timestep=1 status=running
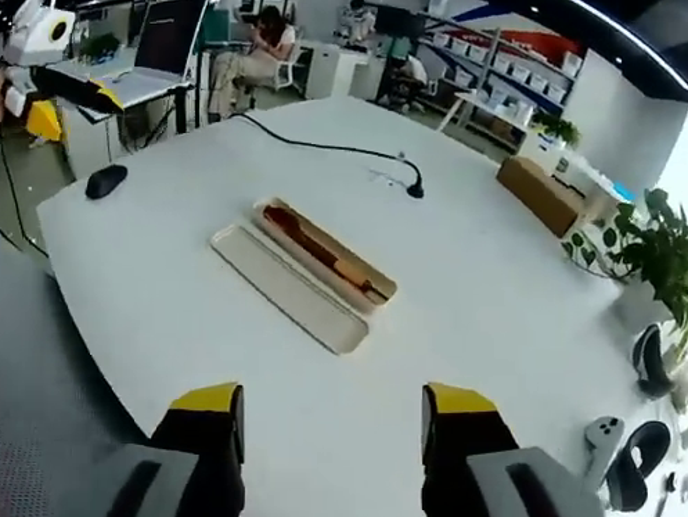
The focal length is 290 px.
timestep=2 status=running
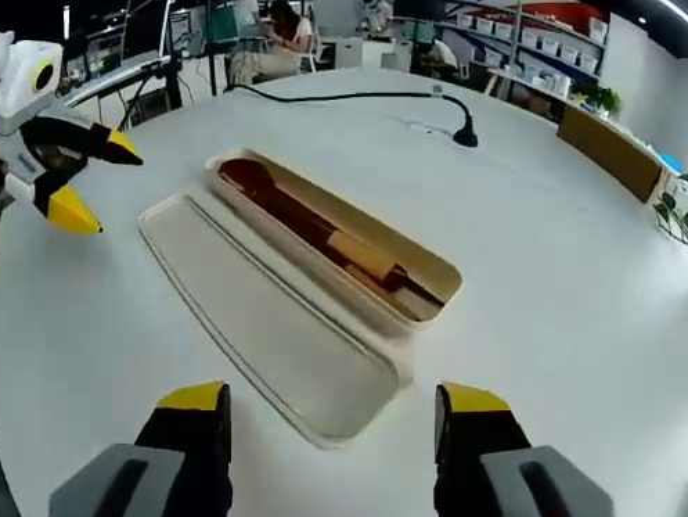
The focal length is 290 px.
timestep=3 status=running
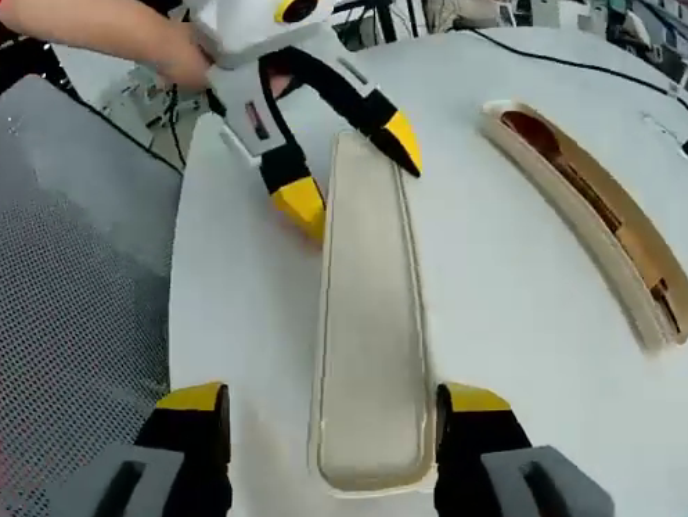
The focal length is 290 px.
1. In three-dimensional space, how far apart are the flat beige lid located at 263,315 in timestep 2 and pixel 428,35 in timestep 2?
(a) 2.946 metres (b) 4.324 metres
b
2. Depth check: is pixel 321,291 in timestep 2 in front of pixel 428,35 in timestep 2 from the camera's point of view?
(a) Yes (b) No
a
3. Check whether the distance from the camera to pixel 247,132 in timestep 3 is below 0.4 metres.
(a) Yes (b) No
a
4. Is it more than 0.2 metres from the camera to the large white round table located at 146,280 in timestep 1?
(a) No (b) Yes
b
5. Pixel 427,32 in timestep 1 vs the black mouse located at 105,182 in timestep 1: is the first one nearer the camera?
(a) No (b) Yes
a
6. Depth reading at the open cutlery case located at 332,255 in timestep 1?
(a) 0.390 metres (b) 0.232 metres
a
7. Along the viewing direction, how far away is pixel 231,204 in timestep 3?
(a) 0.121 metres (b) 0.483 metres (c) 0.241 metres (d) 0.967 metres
c
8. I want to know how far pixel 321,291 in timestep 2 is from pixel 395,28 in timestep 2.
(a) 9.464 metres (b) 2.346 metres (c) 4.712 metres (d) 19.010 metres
c
